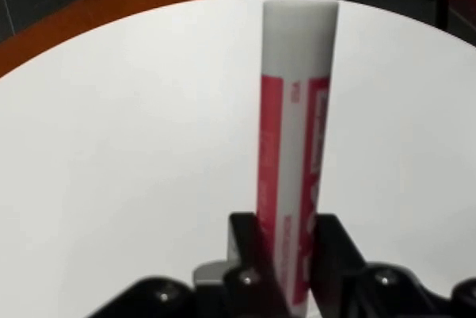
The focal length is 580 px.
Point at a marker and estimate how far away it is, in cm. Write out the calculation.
Position in the image: (295, 132)
Opposite edges: (259, 152), (321, 158)
Span in the image = sqrt((321 - 259)**2 + (158 - 152)**2) = 62 px
Real span ~ 1.6 cm
Distance = focal length * real span / span in the image = 580 * 1.6 / 62 = 15.0 cm
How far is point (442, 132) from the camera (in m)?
0.372
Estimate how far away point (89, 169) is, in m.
0.465
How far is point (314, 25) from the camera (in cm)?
13.6
